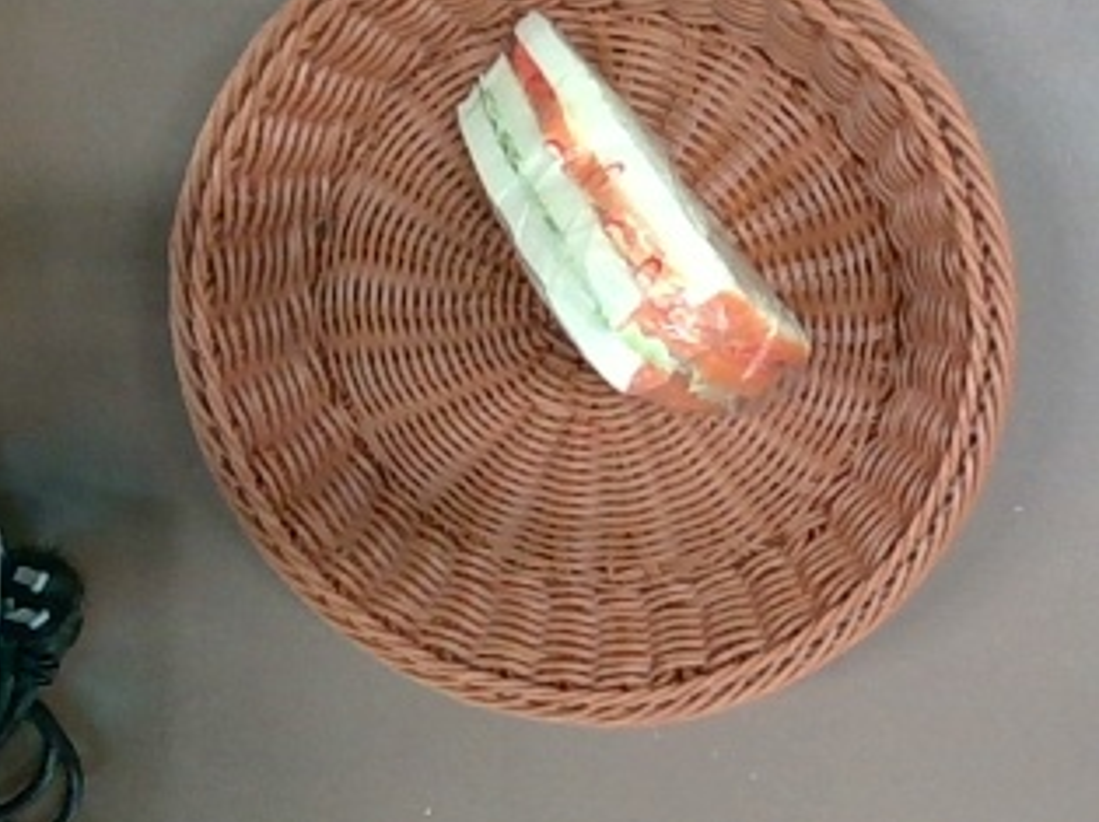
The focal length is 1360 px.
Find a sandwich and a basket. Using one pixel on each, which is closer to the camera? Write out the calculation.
Sandwich: at (631, 218), depth ≈ 39.8 cm
Basket: at (397, 533), depth ≈ 52.4 cm
Compare the depths: 39.8 < 52.4
Answer: sandwich
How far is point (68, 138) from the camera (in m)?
0.511
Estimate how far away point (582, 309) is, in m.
0.395
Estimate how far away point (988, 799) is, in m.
0.562
